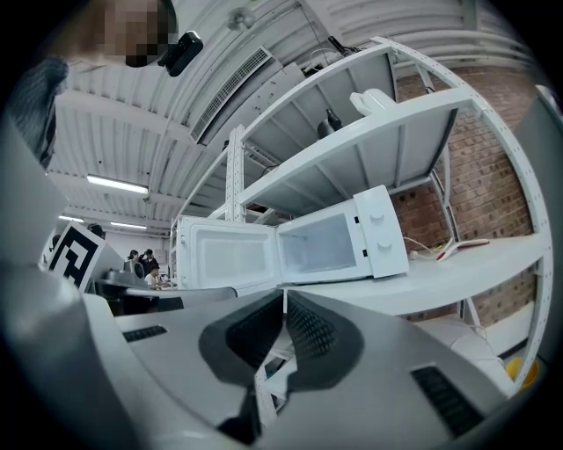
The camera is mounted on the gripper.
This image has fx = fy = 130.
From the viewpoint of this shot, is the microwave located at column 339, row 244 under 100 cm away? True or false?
True.
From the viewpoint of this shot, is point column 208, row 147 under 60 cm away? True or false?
False.
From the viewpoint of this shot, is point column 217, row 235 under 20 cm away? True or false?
False.
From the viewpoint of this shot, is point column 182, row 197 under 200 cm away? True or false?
False.
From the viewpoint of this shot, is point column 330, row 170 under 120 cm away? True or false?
True.
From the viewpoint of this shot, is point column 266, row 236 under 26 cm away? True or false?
False.
